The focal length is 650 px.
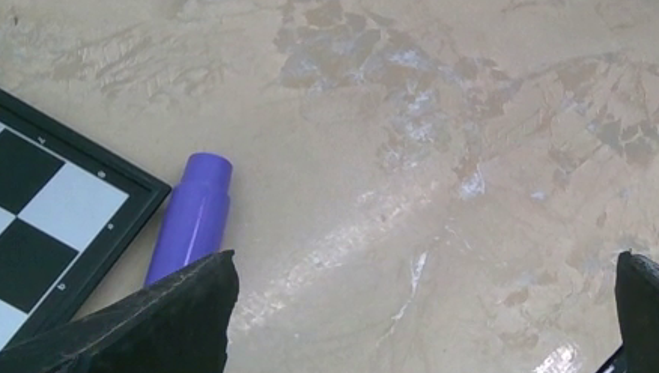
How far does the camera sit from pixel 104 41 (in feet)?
1.37

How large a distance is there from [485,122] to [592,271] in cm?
12.4

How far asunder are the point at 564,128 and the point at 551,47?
71 mm

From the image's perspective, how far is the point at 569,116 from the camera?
450 millimetres

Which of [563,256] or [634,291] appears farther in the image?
[563,256]

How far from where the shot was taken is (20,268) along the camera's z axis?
0.34 metres

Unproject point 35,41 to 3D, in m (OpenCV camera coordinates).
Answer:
(-0.167, -0.085, 0.412)

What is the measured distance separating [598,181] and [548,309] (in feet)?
0.34

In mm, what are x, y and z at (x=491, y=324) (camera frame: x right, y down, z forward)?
(99, 84, 385)

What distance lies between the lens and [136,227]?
359mm

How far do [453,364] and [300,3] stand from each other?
0.26 metres

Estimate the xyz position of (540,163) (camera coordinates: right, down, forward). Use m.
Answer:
(0.147, -0.016, 0.432)

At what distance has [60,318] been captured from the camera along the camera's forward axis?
338 millimetres

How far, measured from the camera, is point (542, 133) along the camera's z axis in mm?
441

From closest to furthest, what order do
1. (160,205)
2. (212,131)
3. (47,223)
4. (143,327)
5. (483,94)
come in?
(143,327)
(47,223)
(160,205)
(212,131)
(483,94)

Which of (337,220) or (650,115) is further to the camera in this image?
(650,115)

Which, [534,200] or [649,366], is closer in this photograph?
[649,366]

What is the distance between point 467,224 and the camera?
40.7cm

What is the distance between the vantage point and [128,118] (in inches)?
15.82

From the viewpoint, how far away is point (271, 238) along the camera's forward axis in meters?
0.39

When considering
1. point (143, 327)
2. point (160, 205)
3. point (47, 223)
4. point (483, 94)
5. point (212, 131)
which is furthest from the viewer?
point (483, 94)

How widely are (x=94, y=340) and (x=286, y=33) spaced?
14.21 inches

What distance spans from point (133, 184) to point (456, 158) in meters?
0.19
